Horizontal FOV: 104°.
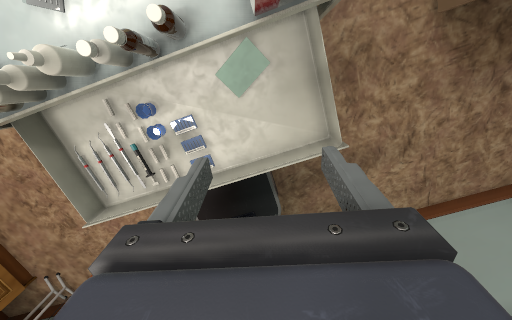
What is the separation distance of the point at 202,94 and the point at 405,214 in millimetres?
459

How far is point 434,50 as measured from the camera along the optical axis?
107.7 centimetres

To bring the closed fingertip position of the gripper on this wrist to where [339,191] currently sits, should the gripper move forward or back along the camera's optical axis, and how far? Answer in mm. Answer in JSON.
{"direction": "back", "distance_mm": 43}

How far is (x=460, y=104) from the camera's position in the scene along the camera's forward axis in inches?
46.35

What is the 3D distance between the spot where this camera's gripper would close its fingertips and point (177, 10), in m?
0.312

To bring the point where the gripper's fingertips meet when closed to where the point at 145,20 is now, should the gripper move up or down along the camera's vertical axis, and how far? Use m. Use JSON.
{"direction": "up", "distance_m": 0.224}

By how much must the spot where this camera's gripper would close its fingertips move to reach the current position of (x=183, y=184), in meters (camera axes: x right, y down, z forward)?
(-0.052, 0.013, -0.037)

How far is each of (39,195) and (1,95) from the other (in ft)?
5.082

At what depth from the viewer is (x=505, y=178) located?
53.13 inches

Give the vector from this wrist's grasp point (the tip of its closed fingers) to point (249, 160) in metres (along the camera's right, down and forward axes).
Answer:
(-0.024, -0.001, 0.355)

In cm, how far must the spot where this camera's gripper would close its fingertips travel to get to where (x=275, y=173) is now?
116.4

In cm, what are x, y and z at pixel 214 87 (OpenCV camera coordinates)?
(-9.3, -16.3, 45.6)

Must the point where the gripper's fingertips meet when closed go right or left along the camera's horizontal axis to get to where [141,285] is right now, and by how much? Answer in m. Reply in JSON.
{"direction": "left", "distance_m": 0.039}

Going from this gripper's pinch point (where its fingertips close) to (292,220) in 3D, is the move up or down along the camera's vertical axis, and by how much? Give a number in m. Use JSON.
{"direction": "down", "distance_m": 0.019}

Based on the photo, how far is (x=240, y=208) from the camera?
1.114m

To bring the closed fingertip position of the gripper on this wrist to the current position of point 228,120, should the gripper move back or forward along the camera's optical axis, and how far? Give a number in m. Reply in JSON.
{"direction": "forward", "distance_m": 0.319}

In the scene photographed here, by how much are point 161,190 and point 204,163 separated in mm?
451

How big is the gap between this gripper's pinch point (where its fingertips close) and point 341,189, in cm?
6.4

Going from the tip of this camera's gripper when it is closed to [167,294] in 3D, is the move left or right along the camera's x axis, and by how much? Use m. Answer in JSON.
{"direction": "left", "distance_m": 0.030}

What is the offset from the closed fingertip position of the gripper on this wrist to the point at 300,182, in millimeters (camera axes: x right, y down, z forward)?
(287, 146, 1179)
